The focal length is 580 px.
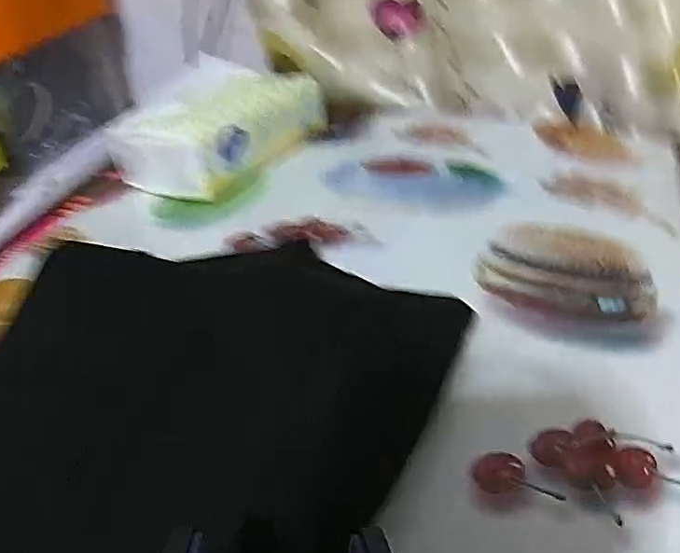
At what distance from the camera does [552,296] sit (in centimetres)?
25.6

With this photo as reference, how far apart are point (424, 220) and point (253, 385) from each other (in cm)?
16.8

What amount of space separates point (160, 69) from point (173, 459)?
0.574m

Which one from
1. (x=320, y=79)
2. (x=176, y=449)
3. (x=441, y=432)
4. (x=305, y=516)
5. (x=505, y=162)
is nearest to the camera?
(x=305, y=516)

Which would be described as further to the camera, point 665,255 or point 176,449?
point 665,255

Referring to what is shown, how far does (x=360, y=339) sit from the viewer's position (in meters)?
0.204

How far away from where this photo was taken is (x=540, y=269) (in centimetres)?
27.4

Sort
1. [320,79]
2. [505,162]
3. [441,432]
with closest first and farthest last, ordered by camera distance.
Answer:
1. [441,432]
2. [505,162]
3. [320,79]

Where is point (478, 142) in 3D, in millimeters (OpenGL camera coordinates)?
(104, 103, -414)

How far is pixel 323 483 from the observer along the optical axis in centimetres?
16.3

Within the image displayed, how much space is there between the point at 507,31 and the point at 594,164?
0.130 m

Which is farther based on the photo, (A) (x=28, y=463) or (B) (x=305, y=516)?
(A) (x=28, y=463)

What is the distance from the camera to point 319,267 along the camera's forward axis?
0.251m

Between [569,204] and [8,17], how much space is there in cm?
51.7

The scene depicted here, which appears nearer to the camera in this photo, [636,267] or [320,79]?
[636,267]

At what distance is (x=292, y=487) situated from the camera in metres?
0.161

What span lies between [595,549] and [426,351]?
0.299 ft

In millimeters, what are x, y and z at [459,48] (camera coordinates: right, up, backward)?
(100, 190, -439)

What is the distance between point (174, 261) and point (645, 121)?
399 mm

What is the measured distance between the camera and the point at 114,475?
0.569 feet

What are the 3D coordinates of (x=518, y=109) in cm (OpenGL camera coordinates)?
(14.8, 14.3, -45.0)

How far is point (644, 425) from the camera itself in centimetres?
18.9

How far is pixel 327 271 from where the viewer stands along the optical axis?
0.245 metres
